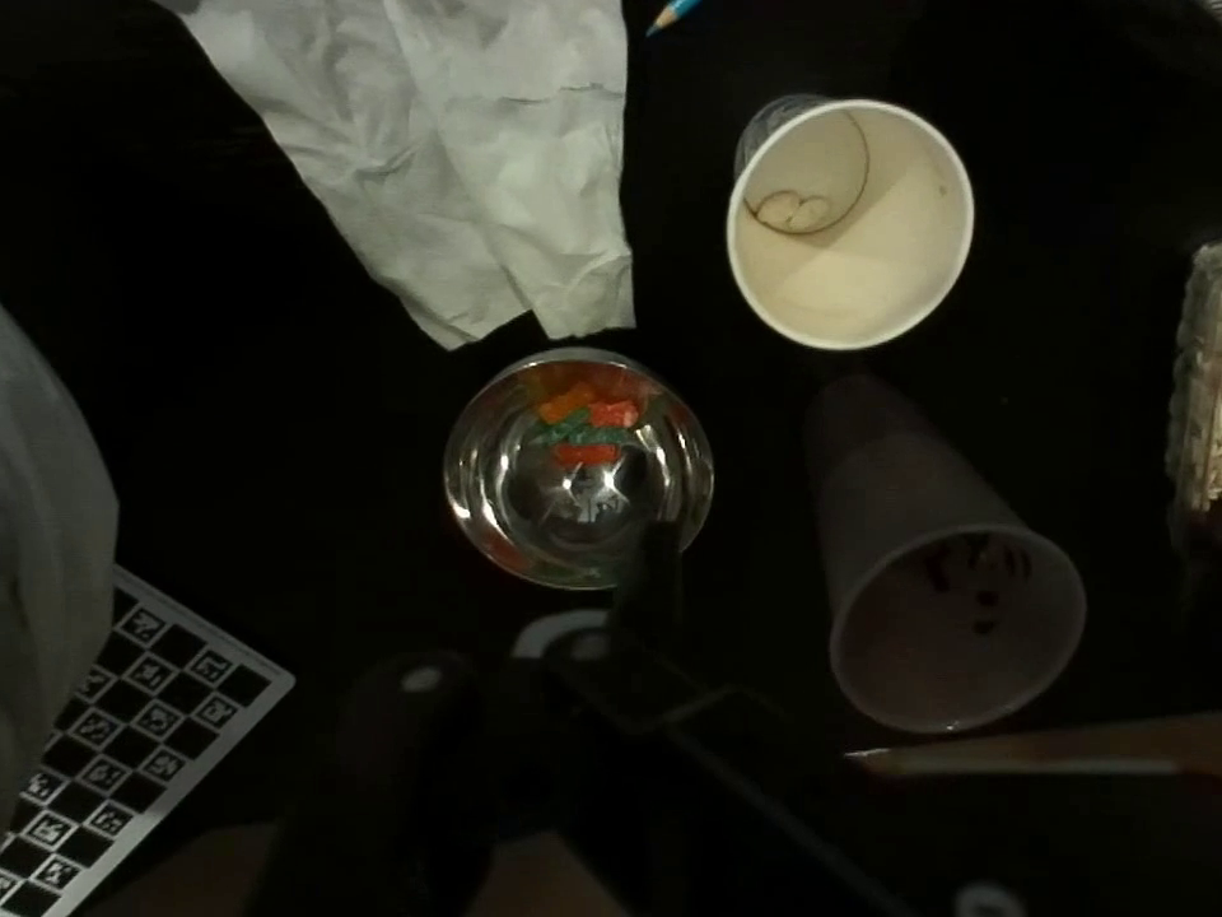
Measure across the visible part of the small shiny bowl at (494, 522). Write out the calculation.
Actual size ≈ 11.8 cm
Edge pixels: (462, 531), (688, 407)
Apparent size = √((688 − 462)² + (531 − 407)²) = 258 px
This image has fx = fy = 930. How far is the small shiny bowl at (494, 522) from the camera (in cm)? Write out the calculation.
Distance = focal length × actual size ÷ apparent size = 930 × 11.8 ÷ 258 = 42.5 cm
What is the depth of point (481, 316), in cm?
44.1
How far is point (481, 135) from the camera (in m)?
0.390
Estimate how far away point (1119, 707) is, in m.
0.630
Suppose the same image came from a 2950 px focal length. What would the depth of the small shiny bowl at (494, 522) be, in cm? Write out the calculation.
Distance = focal length × actual size ÷ apparent size = 2950 × 11.8 ÷ 258 = 134.9 cm
